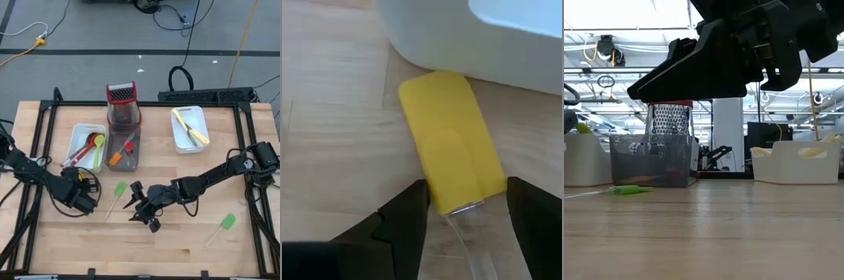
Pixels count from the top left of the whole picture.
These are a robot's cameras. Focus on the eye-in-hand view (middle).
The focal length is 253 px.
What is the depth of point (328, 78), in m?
0.117
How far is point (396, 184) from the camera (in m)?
0.112
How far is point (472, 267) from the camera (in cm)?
10.9
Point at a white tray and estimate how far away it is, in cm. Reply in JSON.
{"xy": [531, 46], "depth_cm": 7.4}
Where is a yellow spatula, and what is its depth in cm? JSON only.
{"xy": [450, 162], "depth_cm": 10.7}
